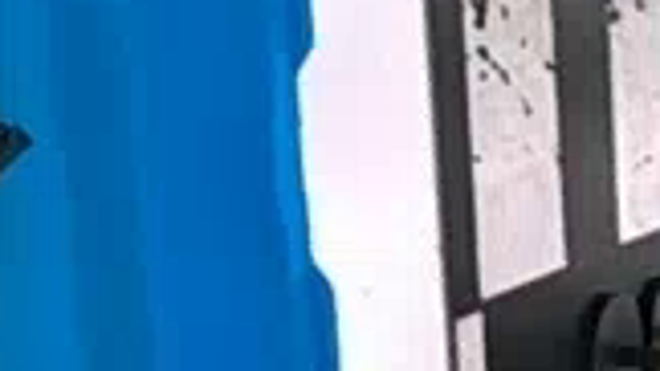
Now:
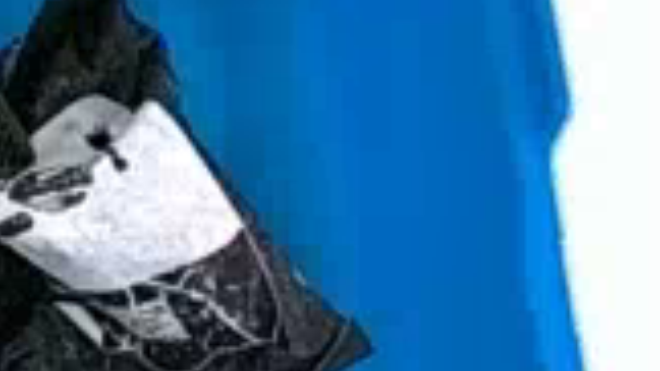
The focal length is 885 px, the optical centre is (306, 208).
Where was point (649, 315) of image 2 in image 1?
[363, 185]
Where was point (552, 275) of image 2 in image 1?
[290, 154]
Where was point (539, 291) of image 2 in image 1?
[281, 165]
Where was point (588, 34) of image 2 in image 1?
out of view
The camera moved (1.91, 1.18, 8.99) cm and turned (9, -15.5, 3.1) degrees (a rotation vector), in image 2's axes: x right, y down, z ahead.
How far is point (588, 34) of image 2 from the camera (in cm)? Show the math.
In image 1: out of view, so can't triangulate
Estimated depth ≈ 34.6 cm
